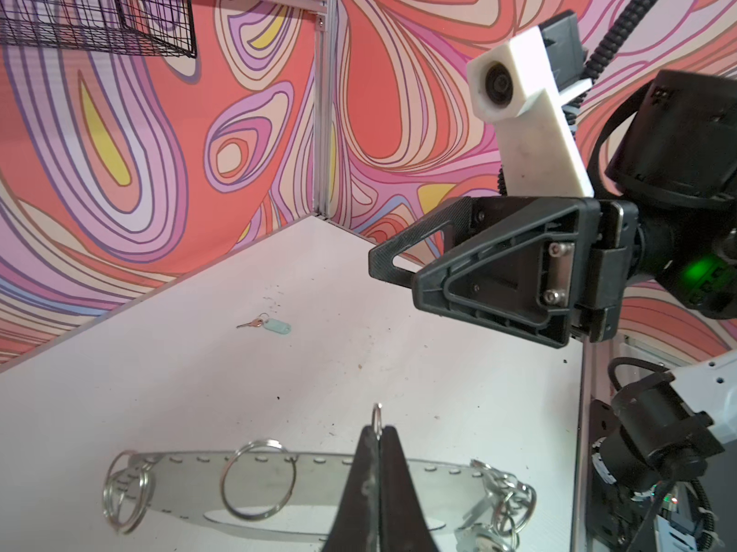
pixel (277, 103) camera distance: 69 centimeters
pixel (301, 407) range from camera: 44 centimeters
pixel (362, 56) z-depth: 68 centimeters
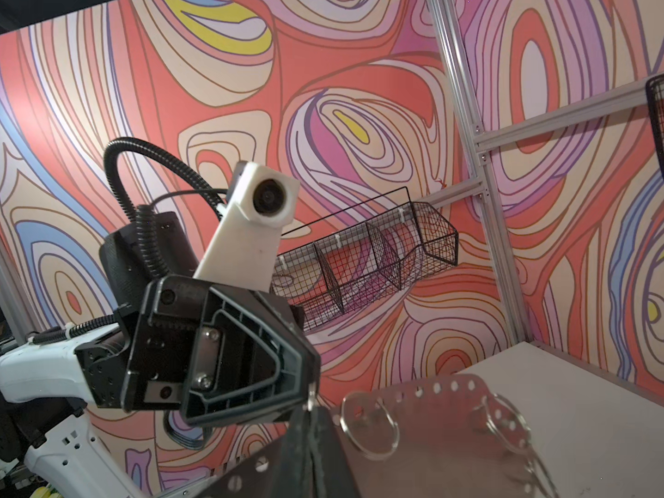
pixel (230, 60) camera distance: 63 centimeters
pixel (253, 149) range from camera: 66 centimeters
pixel (50, 204) z-depth: 58 centimeters
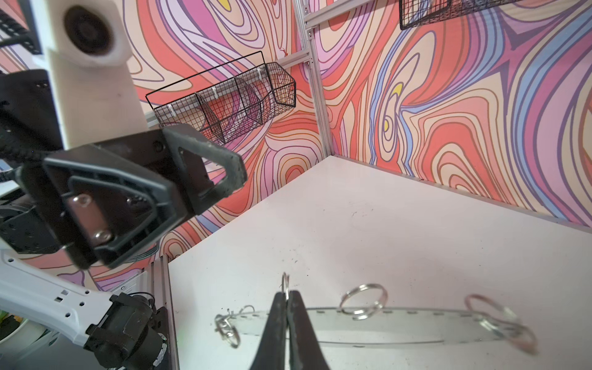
pixel (249, 76) camera distance: 65 centimeters
pixel (150, 182) range from camera: 9 centimeters
pixel (424, 148) z-depth: 58 centimeters
